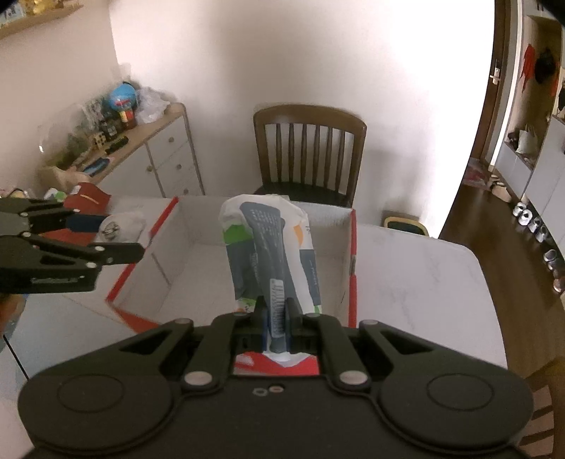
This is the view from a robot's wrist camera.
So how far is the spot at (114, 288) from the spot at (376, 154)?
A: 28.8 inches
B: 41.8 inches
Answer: B
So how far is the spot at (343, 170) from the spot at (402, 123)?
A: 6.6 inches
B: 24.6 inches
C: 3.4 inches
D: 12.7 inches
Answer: D
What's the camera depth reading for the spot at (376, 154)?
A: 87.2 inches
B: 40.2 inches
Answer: B
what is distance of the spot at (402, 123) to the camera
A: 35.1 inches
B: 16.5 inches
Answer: A
